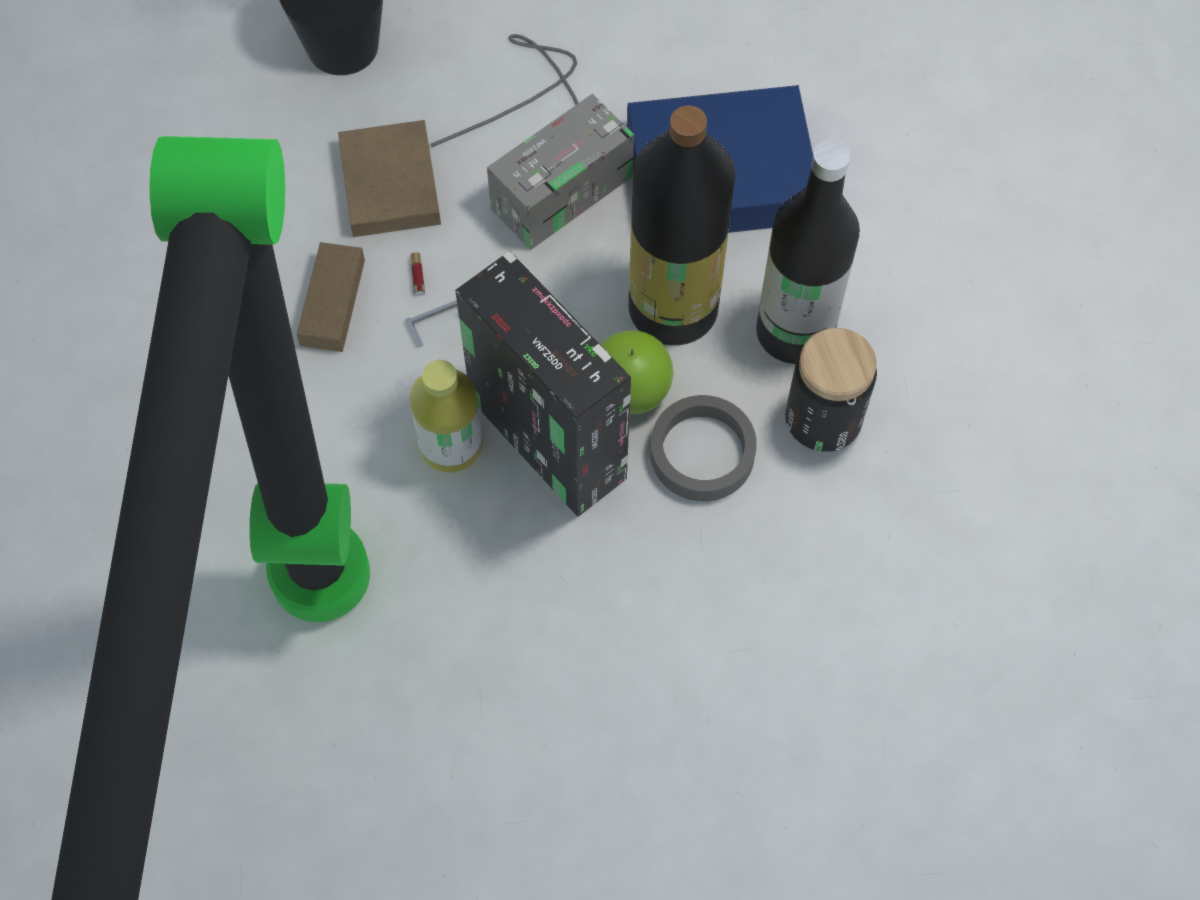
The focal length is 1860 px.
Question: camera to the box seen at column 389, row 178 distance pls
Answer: 184 cm

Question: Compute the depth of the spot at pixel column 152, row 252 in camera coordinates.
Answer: 183 cm

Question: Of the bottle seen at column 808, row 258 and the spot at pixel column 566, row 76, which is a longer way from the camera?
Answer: the spot at pixel column 566, row 76

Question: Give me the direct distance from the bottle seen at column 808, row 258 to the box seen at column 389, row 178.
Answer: 46 cm

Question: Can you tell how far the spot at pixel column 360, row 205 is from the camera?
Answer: 182 cm

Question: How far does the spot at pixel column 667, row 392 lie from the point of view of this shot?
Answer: 173 cm

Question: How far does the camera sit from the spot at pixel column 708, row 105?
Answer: 185 cm

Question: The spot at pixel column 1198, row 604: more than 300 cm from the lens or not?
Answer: no

